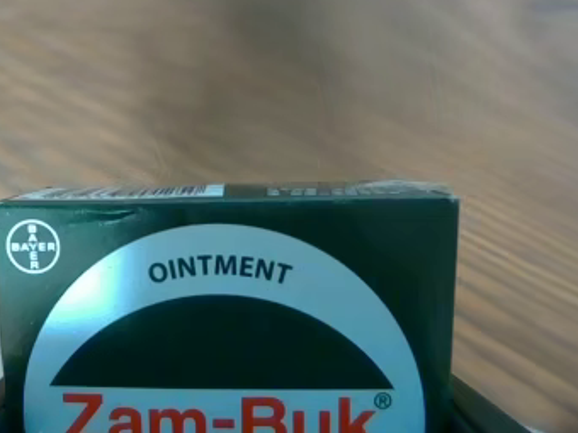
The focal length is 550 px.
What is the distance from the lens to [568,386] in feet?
1.185

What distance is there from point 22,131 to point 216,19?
12.3 centimetres

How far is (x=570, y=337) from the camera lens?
0.366 metres

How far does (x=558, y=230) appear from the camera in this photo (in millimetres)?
371

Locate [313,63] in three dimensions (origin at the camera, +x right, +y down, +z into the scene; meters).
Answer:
(0.013, -0.089, 0.323)

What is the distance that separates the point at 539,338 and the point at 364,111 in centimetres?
17.4

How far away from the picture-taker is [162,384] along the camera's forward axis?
74 mm

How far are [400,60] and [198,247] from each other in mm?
299

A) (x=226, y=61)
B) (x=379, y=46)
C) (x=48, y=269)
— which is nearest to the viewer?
(x=48, y=269)

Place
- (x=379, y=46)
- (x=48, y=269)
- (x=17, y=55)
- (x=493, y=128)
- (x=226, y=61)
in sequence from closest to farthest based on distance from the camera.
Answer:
(x=48, y=269)
(x=17, y=55)
(x=226, y=61)
(x=379, y=46)
(x=493, y=128)

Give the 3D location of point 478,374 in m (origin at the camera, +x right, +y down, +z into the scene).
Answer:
(0.108, 0.092, 0.340)

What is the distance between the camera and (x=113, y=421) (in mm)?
75

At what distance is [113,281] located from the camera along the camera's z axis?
0.238 ft

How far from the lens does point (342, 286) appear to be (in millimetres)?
75

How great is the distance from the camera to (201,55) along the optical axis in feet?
0.983

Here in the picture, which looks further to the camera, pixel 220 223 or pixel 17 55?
pixel 17 55

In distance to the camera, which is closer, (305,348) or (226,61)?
(305,348)

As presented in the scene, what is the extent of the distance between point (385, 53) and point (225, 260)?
29.4 cm

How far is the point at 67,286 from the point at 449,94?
0.320 m

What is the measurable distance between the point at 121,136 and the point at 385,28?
17.4 cm

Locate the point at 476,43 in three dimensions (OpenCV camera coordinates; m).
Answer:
(0.117, -0.110, 0.365)

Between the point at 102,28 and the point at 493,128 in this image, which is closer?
the point at 102,28

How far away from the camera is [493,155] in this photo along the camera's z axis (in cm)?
36.0
